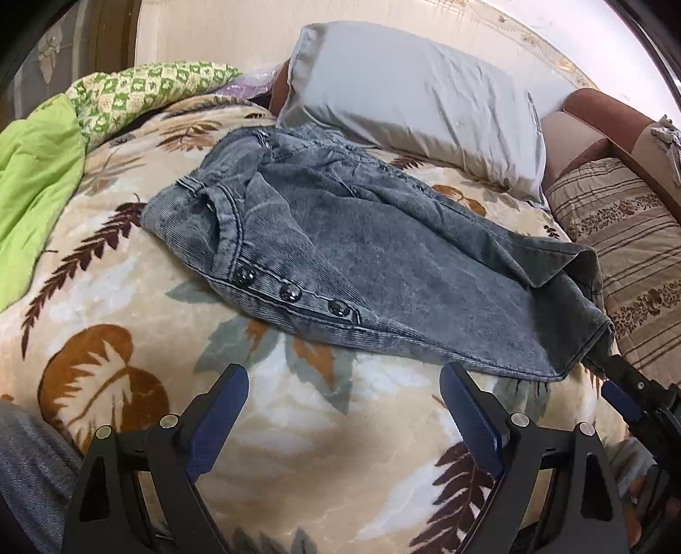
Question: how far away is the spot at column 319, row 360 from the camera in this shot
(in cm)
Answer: 20.2

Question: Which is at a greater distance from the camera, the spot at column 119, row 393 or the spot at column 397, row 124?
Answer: spot at column 397, row 124

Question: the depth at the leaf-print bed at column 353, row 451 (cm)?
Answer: 16.2

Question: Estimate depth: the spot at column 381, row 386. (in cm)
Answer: 19.9

